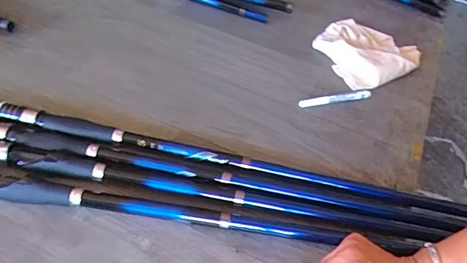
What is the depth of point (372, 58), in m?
0.701
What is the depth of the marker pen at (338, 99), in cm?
63.5
